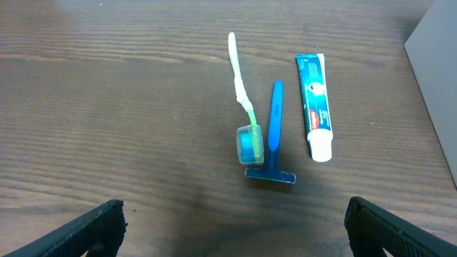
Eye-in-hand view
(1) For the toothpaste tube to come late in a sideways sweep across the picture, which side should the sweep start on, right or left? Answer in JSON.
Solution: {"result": "left"}
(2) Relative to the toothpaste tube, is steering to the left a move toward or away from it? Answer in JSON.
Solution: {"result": "away from"}
